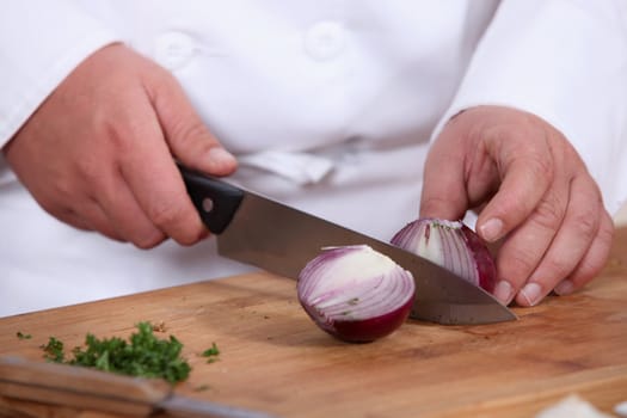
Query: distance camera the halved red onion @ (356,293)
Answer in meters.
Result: 0.954 meters
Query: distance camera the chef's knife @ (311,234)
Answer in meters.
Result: 1.065 meters
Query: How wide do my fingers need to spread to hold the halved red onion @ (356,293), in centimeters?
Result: 6.9 centimeters
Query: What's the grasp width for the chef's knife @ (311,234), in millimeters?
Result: 44 millimeters
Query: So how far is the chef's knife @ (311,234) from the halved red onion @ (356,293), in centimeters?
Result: 11.8 centimeters
